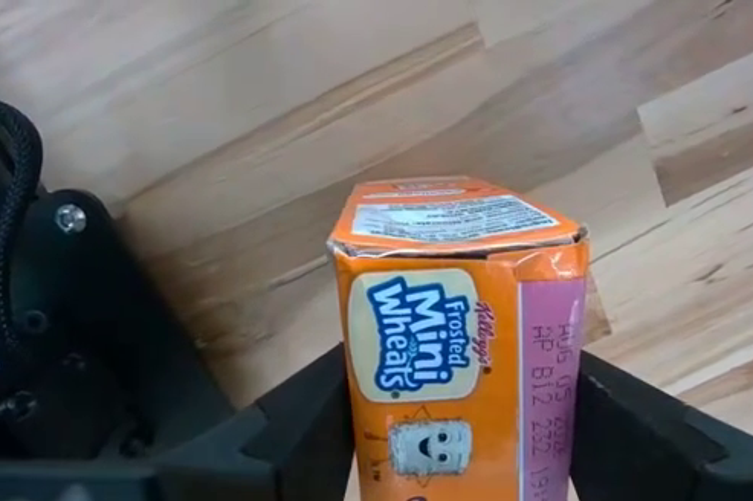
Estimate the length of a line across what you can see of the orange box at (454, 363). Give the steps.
Real size ~ 3.8 cm
Opposite edges: (349, 363), (576, 363)
Size in the image = 576 - 349 = 227 px
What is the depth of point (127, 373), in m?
0.178
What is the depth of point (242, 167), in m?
0.188
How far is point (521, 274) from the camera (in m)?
0.075
